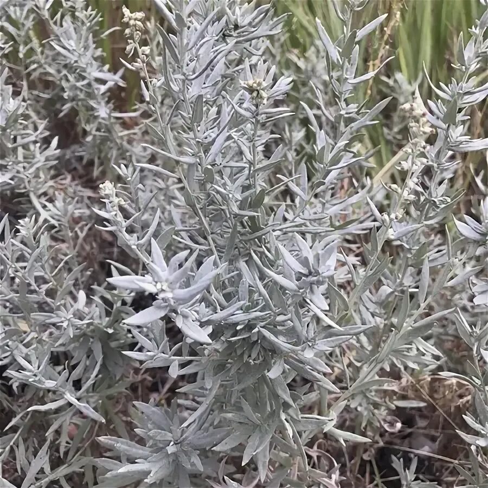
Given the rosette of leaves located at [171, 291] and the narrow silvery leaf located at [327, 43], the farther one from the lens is the narrow silvery leaf.
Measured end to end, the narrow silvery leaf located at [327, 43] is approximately 0.033 meters.
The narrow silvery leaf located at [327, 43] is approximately 0.006 meters in width.
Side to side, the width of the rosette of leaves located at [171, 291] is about 0.049 meters.
